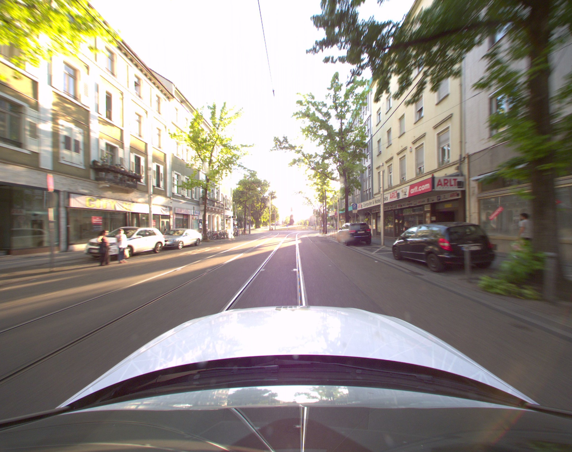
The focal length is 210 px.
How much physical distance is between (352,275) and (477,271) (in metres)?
3.77

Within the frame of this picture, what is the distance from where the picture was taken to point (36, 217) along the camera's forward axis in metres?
12.0

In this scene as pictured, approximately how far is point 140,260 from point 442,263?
42.0 ft

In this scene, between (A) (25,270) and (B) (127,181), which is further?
(B) (127,181)

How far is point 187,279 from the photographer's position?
6382 mm

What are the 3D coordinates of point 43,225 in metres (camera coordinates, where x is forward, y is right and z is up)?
(12.09, -13.94, -0.03)

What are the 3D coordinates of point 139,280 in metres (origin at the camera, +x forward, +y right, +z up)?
(6.25, -4.39, -1.62)

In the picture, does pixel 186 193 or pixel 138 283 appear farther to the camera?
pixel 186 193

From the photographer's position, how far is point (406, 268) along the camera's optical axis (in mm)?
7831

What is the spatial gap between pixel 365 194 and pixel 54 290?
3122 centimetres

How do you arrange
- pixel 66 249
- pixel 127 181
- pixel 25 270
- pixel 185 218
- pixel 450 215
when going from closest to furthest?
pixel 25 270 < pixel 66 249 < pixel 450 215 < pixel 127 181 < pixel 185 218

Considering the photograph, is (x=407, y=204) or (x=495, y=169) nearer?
(x=495, y=169)

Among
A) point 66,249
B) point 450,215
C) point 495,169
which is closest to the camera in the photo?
point 495,169

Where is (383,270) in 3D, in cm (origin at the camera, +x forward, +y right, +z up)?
(739, 324, -155)

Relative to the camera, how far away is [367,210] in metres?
26.5

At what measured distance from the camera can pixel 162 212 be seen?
21.3 meters

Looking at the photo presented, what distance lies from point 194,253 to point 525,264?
44.3 ft

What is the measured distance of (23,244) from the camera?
1194 centimetres

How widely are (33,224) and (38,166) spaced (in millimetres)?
3223

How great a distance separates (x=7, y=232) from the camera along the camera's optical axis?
38.7 feet

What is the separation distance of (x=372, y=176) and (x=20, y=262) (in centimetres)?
2883

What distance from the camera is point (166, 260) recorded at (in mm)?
10201

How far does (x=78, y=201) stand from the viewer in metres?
13.1
